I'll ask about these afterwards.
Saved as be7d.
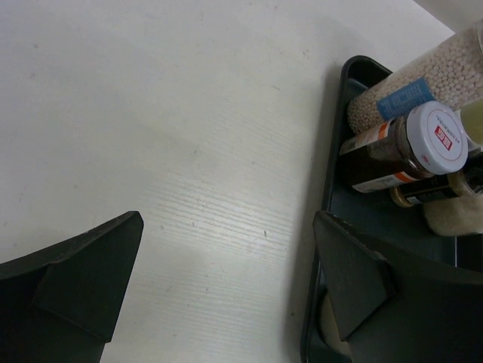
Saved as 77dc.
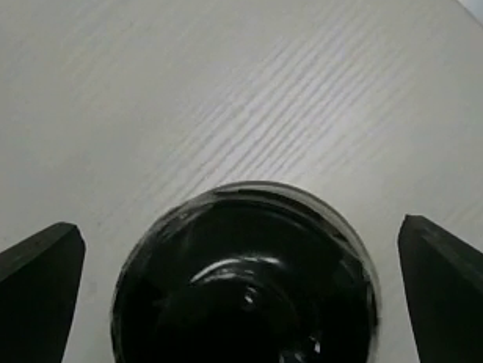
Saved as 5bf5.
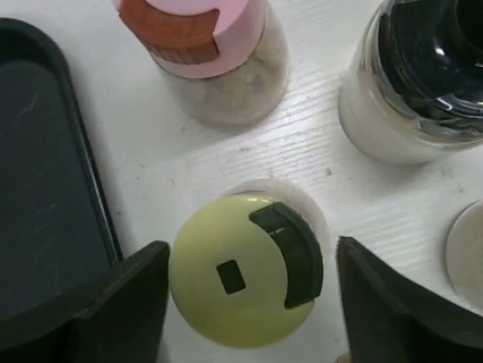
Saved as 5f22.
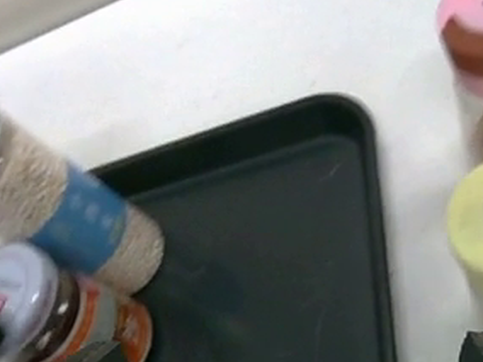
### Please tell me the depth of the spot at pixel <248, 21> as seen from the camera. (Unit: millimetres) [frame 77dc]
243

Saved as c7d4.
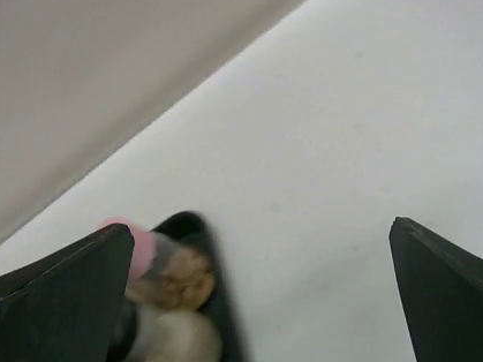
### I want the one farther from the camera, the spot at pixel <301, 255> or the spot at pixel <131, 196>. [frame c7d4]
spot at pixel <131, 196>

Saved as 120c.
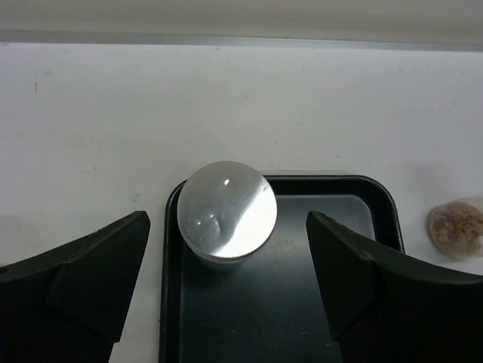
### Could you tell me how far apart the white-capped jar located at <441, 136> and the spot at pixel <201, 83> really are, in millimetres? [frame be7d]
208

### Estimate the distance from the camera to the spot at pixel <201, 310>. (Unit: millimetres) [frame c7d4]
417

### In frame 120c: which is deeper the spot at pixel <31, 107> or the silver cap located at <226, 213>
spot at pixel <31, 107>

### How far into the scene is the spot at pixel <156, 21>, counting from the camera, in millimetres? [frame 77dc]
247

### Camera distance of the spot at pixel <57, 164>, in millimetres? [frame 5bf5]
253

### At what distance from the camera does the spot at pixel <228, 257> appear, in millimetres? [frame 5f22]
410

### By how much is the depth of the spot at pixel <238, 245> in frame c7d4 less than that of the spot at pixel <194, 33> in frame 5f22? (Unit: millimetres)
106

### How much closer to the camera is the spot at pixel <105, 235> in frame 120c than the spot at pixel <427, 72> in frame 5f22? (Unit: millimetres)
293

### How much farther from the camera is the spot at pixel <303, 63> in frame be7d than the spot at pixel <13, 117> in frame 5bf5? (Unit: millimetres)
68

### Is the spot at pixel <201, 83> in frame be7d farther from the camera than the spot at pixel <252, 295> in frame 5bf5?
Yes

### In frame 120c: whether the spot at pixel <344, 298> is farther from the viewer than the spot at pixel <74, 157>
No

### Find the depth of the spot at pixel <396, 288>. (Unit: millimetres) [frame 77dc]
232

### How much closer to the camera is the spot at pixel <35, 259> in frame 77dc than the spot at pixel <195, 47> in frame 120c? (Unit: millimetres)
266

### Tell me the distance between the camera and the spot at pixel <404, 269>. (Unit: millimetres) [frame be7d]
73

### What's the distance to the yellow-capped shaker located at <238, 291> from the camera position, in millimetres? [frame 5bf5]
132

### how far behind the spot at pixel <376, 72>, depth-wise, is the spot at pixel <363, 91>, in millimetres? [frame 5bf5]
24

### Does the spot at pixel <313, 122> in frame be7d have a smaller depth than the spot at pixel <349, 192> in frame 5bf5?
No

